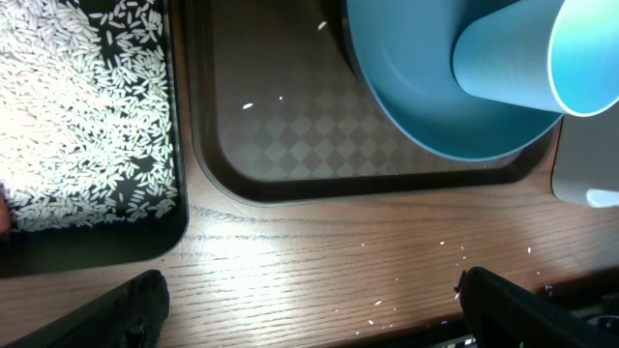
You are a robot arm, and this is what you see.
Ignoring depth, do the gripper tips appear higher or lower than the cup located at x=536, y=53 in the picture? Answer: In the picture, the gripper tips appear lower than the cup located at x=536, y=53.
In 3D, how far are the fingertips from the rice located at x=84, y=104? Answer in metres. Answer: The straight-line distance between the gripper tips and the rice located at x=84, y=104 is 0.168 metres.
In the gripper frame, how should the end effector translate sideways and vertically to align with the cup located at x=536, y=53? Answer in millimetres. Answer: To center the cup located at x=536, y=53 on the tool axis, the gripper moves 119 millimetres right and 57 millimetres up.
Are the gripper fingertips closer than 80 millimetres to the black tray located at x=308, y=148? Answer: No
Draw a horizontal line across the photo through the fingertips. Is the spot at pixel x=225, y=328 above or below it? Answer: The spot at pixel x=225, y=328 appears below the fingertips in the photo.
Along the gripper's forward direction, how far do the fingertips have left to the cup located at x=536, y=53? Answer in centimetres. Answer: Counting only the direction the gripper points, the cup located at x=536, y=53 is ahead of the jaw tips by 10.5 centimetres.
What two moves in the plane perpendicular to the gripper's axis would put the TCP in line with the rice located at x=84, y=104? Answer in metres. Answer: To center the rice located at x=84, y=104 on the tool axis, the gripper moves 0.128 metres left and 0.030 metres up.
